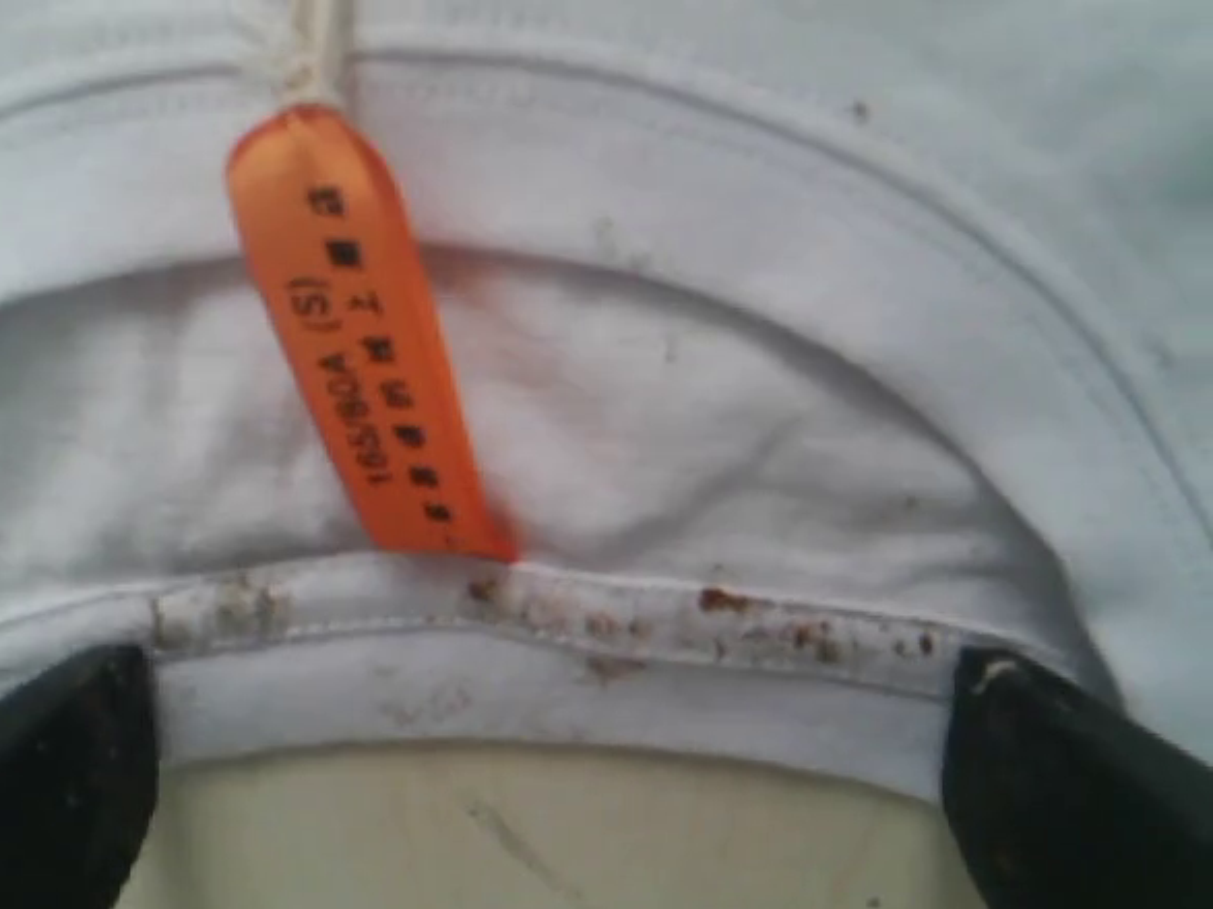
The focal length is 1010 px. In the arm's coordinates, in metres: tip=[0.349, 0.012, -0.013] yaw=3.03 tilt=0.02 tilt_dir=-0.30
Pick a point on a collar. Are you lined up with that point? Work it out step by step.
Collar: at (573, 641)
Spot straight below the gripper: (562, 716)
Offset right in the image ≈ 0.001 m
Offset up in the image ≈ 0.011 m
Image right, in the arm's axes = (cos(yaw), sin(yaw)) = (cos(3.03), sin(3.03)) = (-0.994, 0.111)
Image up, in the arm's axes = (-sin(yaw), cos(yaw)) = (-0.111, -0.994)
Move = offset right · image right + offset up · image up = 0.001 · (-0.994, 0.111) + 0.011 · (-0.111, -0.994) = (-0.002, -0.011) m
Goal = tip + move = (0.349, 0.012) + (-0.002, -0.011) = (0.347, 0.001) m
Length of the move = √((-0.002)² + (-0.011)²) = 0.011 m
Lined up (within 0.02 m)? 0.011 < 0.02, so yes
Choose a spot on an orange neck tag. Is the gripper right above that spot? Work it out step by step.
Orange neck tag: at (356, 329)
Spot straight below the gripper: (562, 716)
Offset right in the image ≈ -0.020 m
Offset up in the image ≈ 0.049 m
Image right, in the arm's axes = (cos(yaw), sin(yaw)) = (cos(3.03), sin(3.03)) = (-0.994, 0.111)
Image up, in the arm's axes = (-sin(yaw), cos(yaw)) = (-0.111, -0.994)
Move = offset right · image right + offset up · image up = -0.020 · (-0.994, 0.111) + 0.049 · (-0.111, -0.994) = (0.014, -0.051) m
Goal = tip + move = (0.349, 0.012) + (0.014, -0.051) = (0.363, -0.039) m
Length of the move = √(0.014² + (-0.051)²) = 0.053 m
Lined up (within 0.02 m)? 0.053 ≥ 0.02, so no
